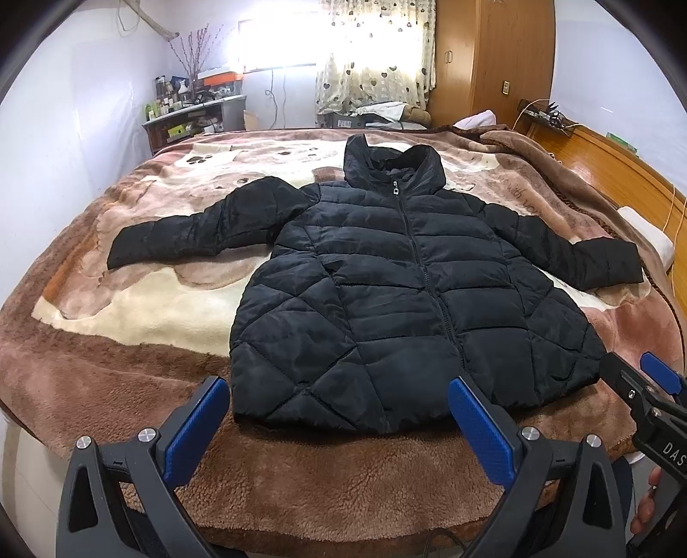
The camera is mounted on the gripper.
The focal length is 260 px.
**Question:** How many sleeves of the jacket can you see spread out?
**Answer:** Two sleeves.

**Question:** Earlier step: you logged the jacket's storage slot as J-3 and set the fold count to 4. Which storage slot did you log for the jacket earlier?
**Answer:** The storage slot logged for the jacket was J-3.

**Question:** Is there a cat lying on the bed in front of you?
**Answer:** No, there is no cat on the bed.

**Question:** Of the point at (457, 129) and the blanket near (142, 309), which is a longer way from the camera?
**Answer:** The point at (457, 129)

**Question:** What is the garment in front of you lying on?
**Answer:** The black puffer jacket is lying on a brown and cream plush blanket on the bed.

